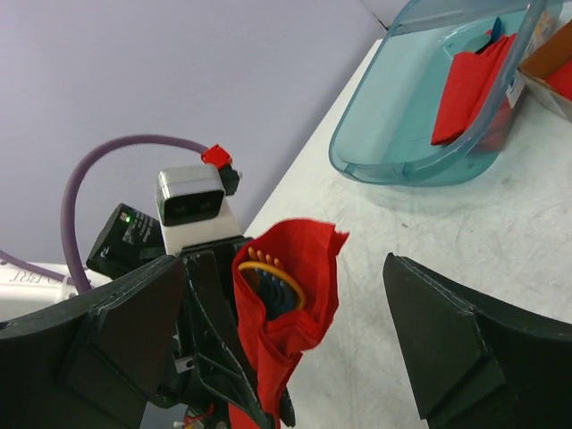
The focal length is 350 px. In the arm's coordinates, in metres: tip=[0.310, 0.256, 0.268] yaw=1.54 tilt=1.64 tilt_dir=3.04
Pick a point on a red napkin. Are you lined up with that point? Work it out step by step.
Red napkin: pixel (307, 245)
Spot straight below the gripper: (328, 287)
Gap right in the picture ≈ -0.003 m
Gap up in the picture ≈ 0.023 m
Picture right, in the arm's axes = (cos(yaw), sin(yaw)) = (cos(1.54), sin(1.54)) = (0.031, 1.000)
Picture up, in the arm's axes = (-sin(yaw), cos(yaw)) = (-1.000, 0.031)
Move = gap right · picture right + gap up · picture up = -0.003 · (0.031, 1.000) + 0.023 · (-1.000, 0.031) = (-0.023, -0.002) m
Goal = tip + move = (0.310, 0.256) + (-0.023, -0.002) = (0.287, 0.254) m
Length of the move = √((-0.023)² + (-0.002)²) = 0.023 m
Lined up (within 0.02 m)? 0.023 ≥ 0.02, so no
